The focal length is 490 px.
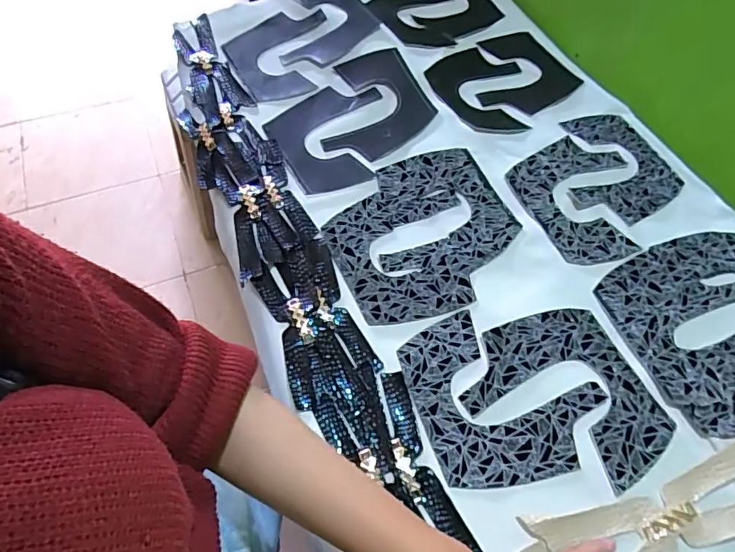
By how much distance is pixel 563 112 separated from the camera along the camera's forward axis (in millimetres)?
748

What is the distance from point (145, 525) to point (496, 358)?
0.42 metres

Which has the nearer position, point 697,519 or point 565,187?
point 697,519

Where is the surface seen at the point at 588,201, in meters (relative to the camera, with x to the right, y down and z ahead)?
(0.288, -0.100, 0.647)

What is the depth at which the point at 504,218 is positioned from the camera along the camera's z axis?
2.083 feet

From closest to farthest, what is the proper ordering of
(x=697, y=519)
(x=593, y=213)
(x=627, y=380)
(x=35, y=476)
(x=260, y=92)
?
(x=35, y=476)
(x=697, y=519)
(x=627, y=380)
(x=593, y=213)
(x=260, y=92)

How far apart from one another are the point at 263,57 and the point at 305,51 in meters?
0.07

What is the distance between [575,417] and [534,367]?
0.06 metres

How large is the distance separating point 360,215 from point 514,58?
41.8 cm

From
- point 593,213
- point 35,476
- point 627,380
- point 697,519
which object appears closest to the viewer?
point 35,476

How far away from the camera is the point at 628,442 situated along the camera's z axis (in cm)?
51.0

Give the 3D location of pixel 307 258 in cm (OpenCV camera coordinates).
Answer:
(-7.5, -2.4, 61.5)

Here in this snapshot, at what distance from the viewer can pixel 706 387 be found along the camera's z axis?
54.0 cm

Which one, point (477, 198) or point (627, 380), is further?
point (477, 198)

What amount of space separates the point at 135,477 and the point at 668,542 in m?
0.48

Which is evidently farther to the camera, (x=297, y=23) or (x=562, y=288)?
(x=297, y=23)

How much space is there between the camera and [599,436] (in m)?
0.51

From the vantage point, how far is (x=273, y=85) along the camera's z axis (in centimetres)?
77.1

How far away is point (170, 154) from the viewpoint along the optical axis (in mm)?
1575

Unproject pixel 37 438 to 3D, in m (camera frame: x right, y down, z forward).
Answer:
(-0.121, 0.058, 0.181)

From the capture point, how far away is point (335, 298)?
587mm

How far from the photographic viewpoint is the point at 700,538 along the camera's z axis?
1.558ft

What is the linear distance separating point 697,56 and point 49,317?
0.83m
